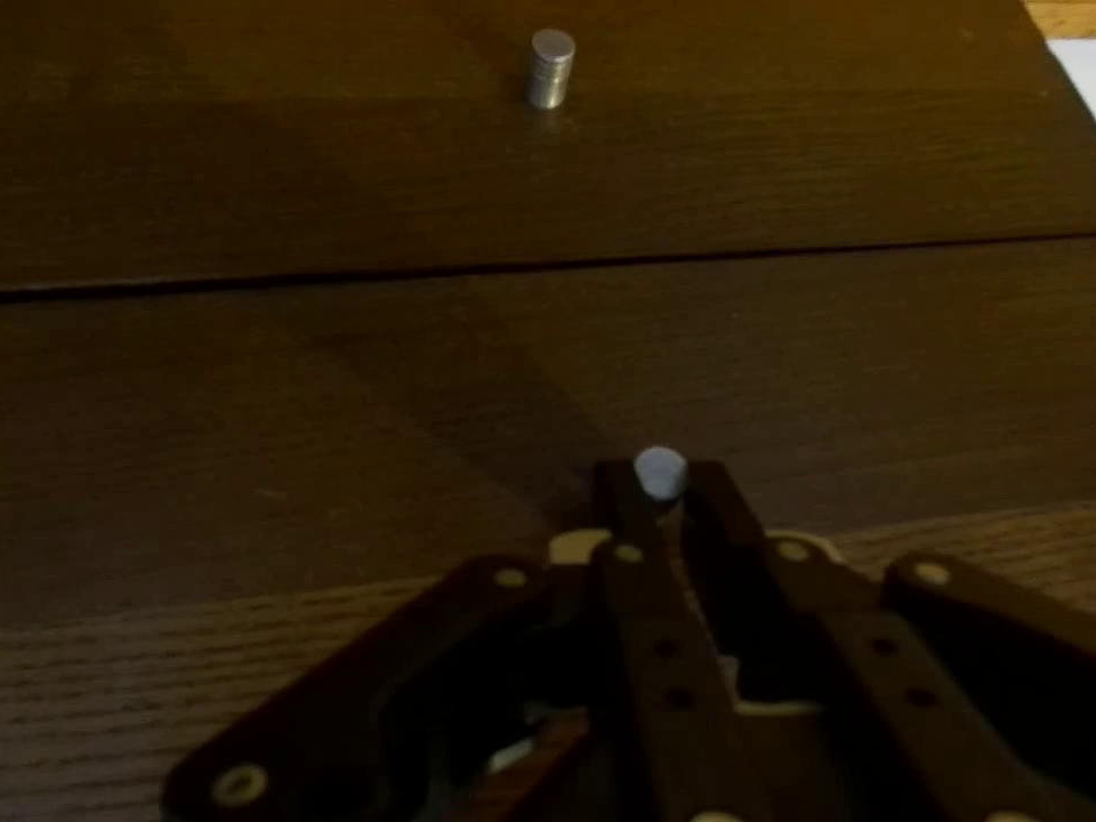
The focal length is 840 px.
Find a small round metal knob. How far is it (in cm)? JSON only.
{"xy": [661, 468], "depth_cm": 16.7}
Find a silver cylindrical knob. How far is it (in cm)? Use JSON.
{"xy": [553, 72], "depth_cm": 21.6}
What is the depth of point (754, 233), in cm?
21.2
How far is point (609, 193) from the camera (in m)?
0.213
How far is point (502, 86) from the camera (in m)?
0.226
